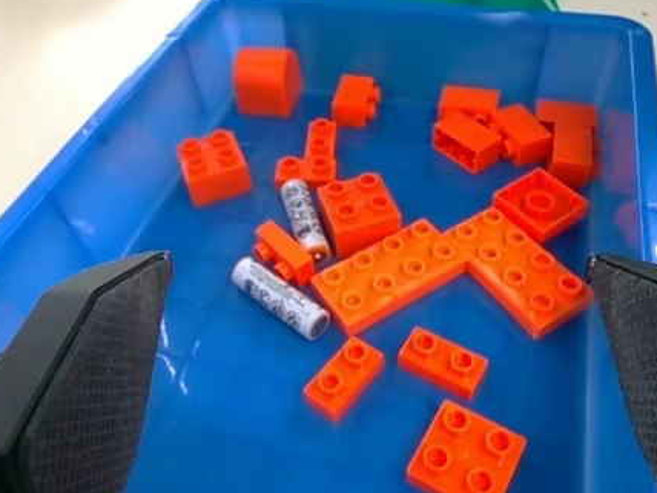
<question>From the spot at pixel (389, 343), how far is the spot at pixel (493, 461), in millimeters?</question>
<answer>59 mm</answer>
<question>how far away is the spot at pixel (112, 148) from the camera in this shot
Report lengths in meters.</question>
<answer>0.257 m</answer>
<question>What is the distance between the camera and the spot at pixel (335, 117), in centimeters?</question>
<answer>32.1 cm</answer>
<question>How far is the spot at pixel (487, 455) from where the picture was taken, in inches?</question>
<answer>7.7 in</answer>
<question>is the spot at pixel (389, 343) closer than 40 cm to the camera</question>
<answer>yes</answer>
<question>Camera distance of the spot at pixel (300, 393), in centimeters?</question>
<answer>22.4 cm</answer>
